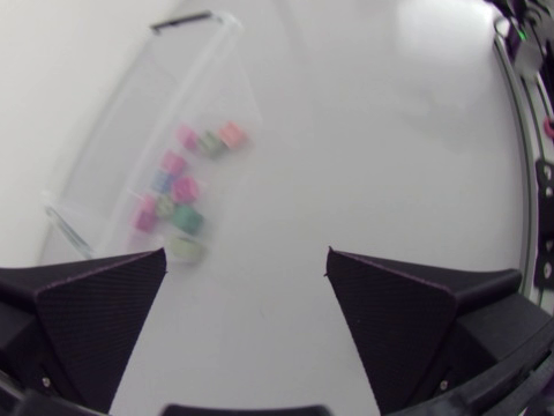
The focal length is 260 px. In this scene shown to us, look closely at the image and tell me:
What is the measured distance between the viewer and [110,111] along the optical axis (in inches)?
20.79

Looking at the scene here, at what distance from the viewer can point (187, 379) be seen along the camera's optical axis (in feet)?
0.933

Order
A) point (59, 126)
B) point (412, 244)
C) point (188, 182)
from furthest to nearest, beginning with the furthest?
point (59, 126) > point (188, 182) > point (412, 244)

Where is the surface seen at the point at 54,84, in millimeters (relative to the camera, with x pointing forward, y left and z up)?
(391, 509, 280)

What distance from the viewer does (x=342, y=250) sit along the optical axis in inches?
11.54

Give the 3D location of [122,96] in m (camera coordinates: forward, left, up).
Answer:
(0.533, 0.384, 0.279)

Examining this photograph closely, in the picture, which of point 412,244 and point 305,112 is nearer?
point 412,244

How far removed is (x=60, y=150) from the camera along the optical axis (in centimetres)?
46.1

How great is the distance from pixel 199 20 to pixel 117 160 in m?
0.347

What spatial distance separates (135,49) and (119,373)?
0.802m

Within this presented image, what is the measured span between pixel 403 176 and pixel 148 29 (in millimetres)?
782

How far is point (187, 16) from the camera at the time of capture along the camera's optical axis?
0.231m

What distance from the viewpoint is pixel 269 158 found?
356 mm

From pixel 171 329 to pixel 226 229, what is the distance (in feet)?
0.539

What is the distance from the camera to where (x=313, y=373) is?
255mm

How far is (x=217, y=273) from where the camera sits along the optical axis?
1.066 feet

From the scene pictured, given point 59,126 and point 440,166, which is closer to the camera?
point 440,166

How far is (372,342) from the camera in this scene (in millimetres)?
74

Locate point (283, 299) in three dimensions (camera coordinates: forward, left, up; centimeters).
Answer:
(29.3, -0.9, -10.7)

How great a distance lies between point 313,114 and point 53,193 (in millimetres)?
617

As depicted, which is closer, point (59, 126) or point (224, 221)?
point (224, 221)

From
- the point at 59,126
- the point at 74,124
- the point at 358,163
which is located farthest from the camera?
the point at 74,124

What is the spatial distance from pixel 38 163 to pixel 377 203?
0.684 meters
